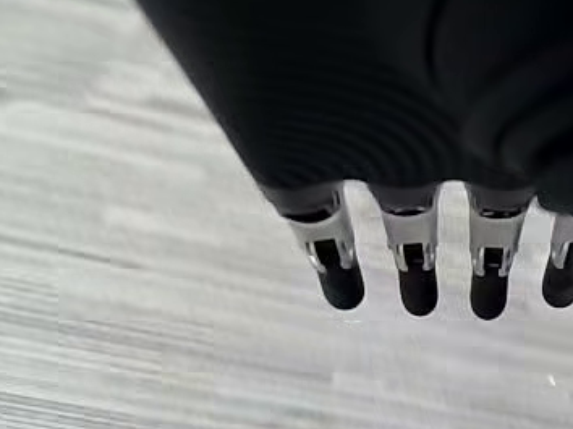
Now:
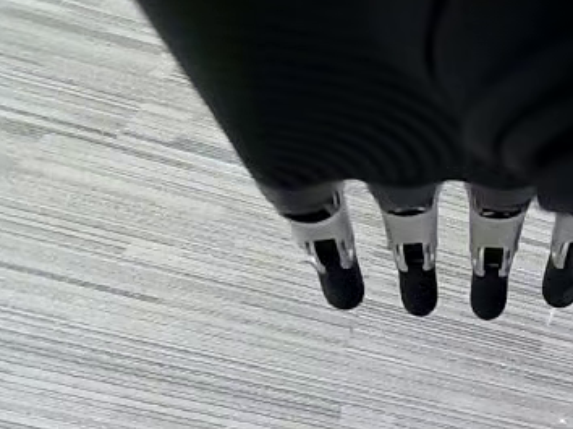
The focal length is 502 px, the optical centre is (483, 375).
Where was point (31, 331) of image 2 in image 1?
[12, 300]
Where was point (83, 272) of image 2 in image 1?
[63, 240]
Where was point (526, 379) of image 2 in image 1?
[516, 343]
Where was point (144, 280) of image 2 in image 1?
[126, 247]
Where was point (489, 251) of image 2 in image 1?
on the gripper
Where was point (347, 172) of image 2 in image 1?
on the gripper
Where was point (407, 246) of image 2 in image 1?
on the gripper
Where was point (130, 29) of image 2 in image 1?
out of view
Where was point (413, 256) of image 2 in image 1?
on the gripper
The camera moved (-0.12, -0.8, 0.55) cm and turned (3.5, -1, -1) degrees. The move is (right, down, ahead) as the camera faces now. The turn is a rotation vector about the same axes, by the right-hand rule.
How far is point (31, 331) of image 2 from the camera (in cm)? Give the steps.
Match in image 1: (12, 300)
Lens distortion: small
Corrected for the turn = (12, 300) rotated by (-3.5, 1, 1) degrees = (33, 324)
Shift in y = 324 − 331 = -7 px, too small to triangulate
Depth by eye ≈ 63.1 cm
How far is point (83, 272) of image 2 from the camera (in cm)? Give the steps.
Match in image 1: (63, 240)
Lens distortion: small
Corrected for the turn = (63, 240) rotated by (-3.5, 1, 1) degrees = (86, 267)
Shift in y = 267 − 272 = -5 px, too small to triangulate
Depth by eye ≈ 68.5 cm
